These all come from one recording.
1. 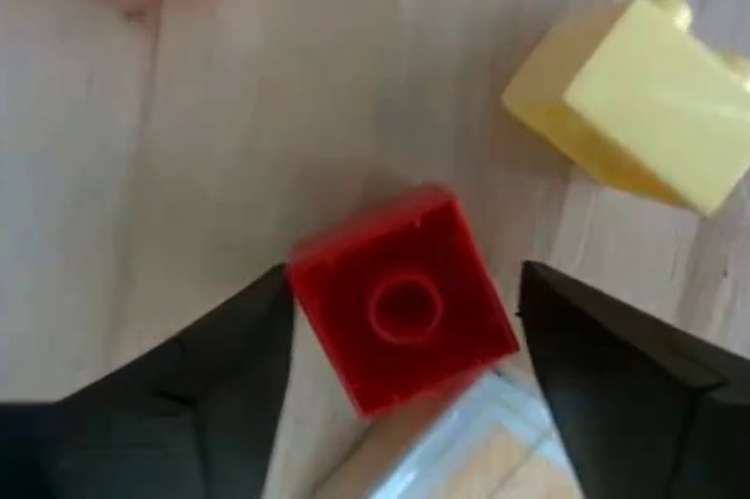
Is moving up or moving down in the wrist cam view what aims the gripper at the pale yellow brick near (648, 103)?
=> up
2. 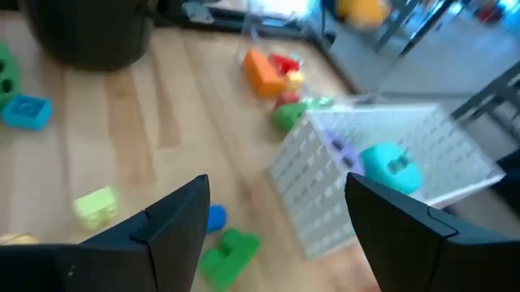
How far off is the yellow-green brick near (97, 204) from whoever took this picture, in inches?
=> 9.8 inches
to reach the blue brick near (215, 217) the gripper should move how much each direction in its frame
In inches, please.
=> left 2.3 inches / down 4.7 inches / forward 5.7 inches
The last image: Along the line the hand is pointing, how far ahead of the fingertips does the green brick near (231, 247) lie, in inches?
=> 4.9 inches
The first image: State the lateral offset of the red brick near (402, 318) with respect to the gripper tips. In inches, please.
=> left 0.2 inches
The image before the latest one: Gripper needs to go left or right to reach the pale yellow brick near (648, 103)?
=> right
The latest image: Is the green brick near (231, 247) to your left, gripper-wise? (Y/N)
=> Y
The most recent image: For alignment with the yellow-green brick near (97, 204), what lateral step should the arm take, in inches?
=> left 6.5 inches
